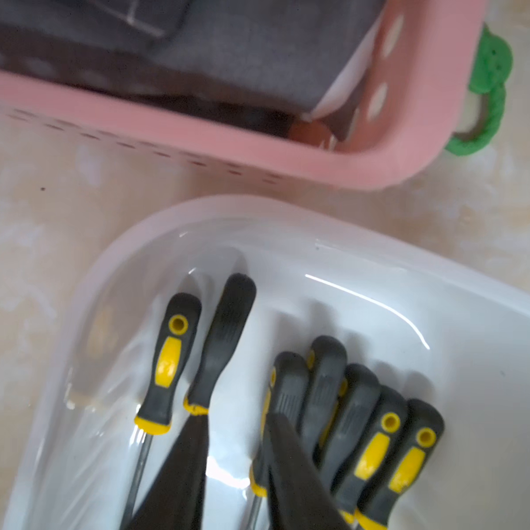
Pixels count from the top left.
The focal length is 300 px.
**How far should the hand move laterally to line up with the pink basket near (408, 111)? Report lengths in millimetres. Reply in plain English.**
Lining my fingers up with the pink basket takes a sideways move of 35 mm to the right.

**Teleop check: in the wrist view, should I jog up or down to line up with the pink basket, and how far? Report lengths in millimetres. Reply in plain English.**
For the arm to point straight at the pink basket, its up/down shift in the gripper's own frame is 86 mm up.

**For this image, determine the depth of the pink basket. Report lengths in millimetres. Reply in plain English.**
The pink basket sits 59 mm from the camera.

